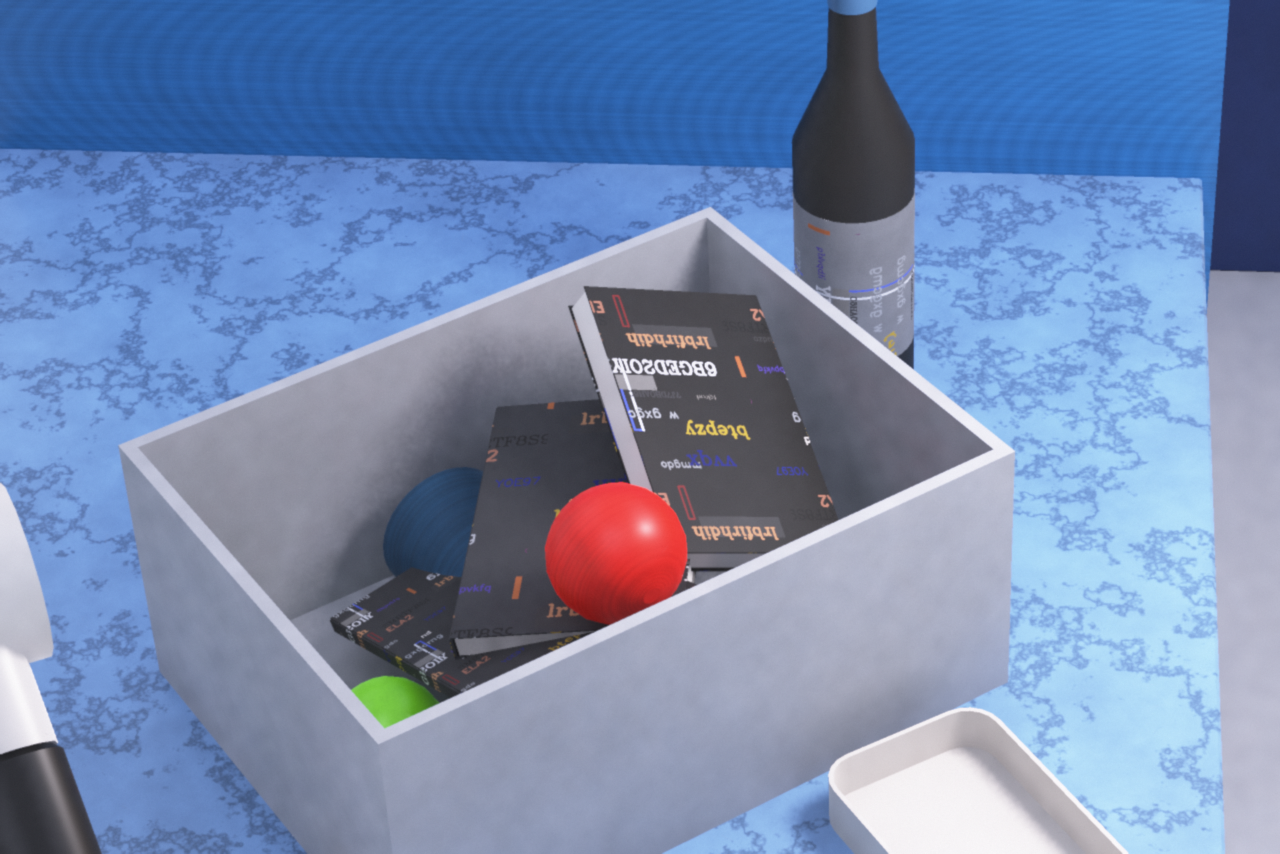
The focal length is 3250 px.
What distance is pixel <1072, 757> from the camera at, in feet? Leave out the unit. Answer: 6.0
What distance is pixel <525, 179> from the camera at, in feet? Leave out the unit. Answer: 7.6
What distance is the book near <704, 418> from the camera at, in feet? Leave out the unit. Answer: 6.1
What distance is pixel <405, 435> from the camera at, in feet? Leave out the unit. Answer: 6.3
What distance is pixel <494, 275> from the camera at, in feet? Leave out the unit. Answer: 7.3
What distance is pixel <946, 226> from the camera at, in feet? Leave out the unit. Answer: 7.4
